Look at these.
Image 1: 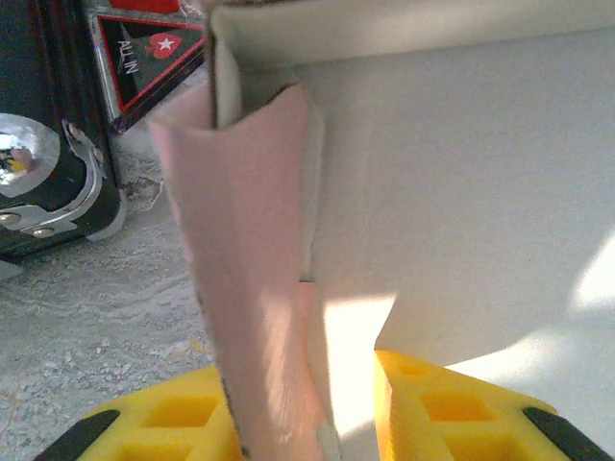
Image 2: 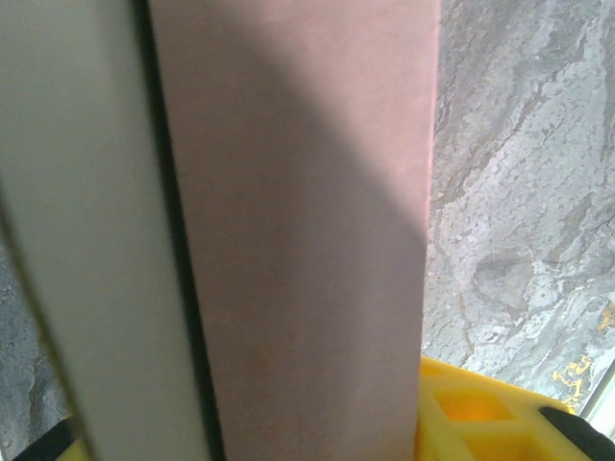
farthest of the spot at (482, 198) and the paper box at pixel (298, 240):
The spot at (482, 198)
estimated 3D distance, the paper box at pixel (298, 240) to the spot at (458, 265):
159 mm
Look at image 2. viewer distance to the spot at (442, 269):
189 mm
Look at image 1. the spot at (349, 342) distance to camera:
94 mm
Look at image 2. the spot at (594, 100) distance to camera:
156 mm
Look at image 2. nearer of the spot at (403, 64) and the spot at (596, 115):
The spot at (403, 64)
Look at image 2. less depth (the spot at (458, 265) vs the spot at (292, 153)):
The spot at (292, 153)
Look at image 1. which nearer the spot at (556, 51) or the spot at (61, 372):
The spot at (556, 51)
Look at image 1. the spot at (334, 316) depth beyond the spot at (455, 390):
20 mm
